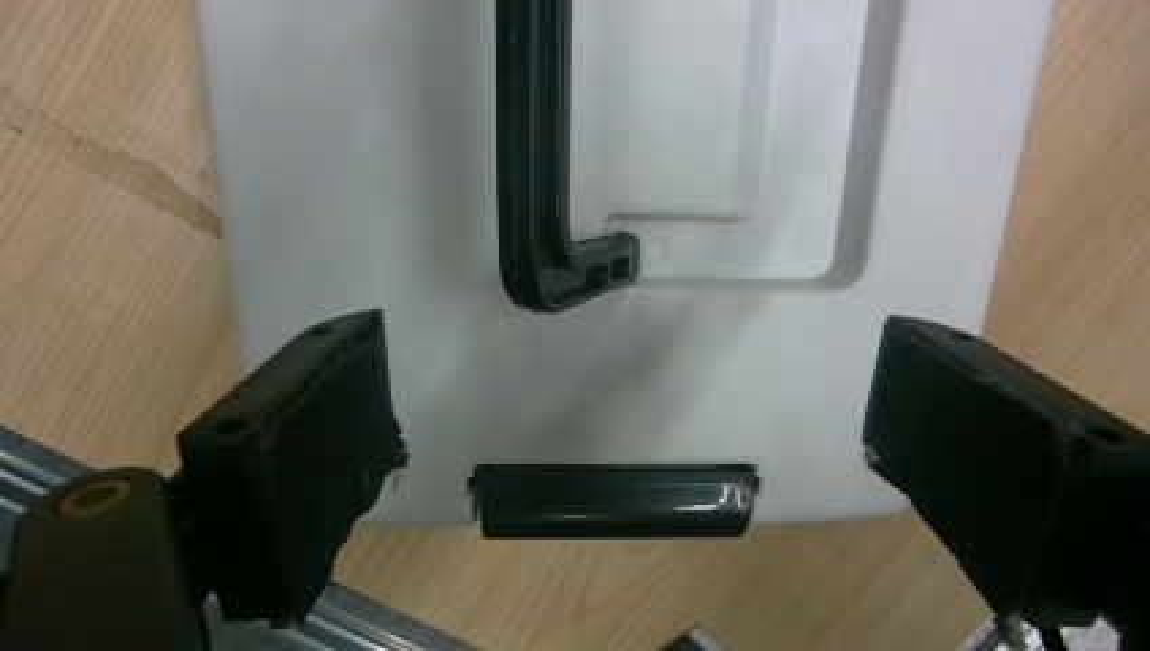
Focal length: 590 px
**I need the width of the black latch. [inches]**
approx. 0.7 inches

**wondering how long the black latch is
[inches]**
approx. 2.7 inches

